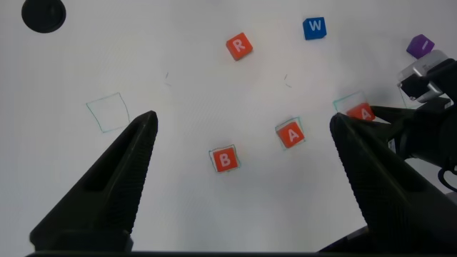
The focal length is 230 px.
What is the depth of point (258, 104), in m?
0.358
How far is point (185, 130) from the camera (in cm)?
34.4
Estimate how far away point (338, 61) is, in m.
0.377
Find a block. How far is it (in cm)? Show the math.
Position in the image: (238, 46)
Edge pixels: (230, 52), (248, 40)
Size in the image = √((248 − 230)² + (52 − 40)²) = 22 px
Physical size ≈ 3.3 cm
Distance from the camera = focal length × physical size ÷ size in the image = 230 × 3.3 ÷ 22 = 34.5 cm
